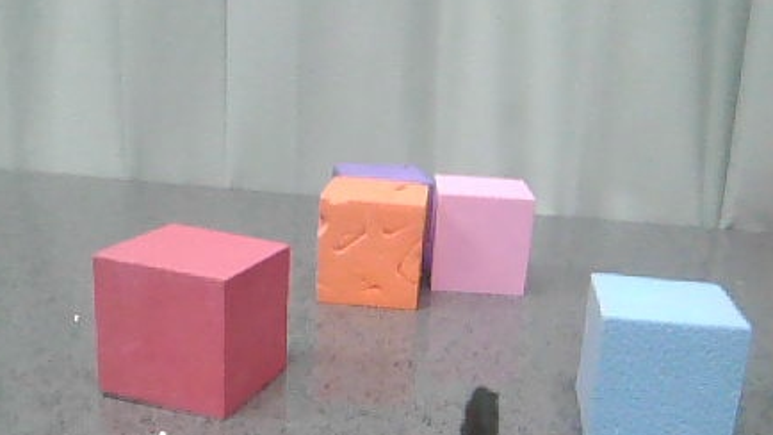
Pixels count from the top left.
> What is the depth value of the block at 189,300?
Roughly 35.2 centimeters.
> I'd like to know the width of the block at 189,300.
Around 7.9 centimeters across.
